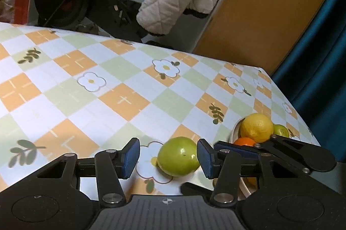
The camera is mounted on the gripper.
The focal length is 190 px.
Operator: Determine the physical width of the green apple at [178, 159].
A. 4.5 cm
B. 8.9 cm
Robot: A.
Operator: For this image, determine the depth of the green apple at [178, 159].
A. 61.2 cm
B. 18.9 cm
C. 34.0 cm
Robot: B.
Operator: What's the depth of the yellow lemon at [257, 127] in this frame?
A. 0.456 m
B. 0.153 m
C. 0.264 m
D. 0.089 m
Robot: C.
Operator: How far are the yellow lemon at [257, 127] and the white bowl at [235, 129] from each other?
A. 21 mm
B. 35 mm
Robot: B.
